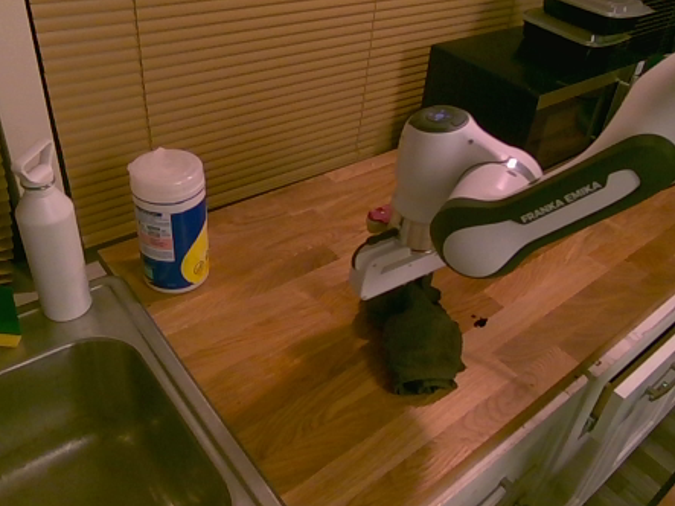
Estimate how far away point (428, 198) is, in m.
0.737
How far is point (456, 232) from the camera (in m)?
0.637
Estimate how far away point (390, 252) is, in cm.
78.8
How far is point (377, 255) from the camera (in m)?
0.782
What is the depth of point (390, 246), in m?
0.794
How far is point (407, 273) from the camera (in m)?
0.834
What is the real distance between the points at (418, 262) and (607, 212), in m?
0.307
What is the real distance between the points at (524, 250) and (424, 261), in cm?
23.1
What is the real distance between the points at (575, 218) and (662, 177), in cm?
8.4
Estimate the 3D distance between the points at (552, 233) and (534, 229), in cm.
1.8
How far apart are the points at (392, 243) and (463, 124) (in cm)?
19.1
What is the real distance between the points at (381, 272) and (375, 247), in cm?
3.7
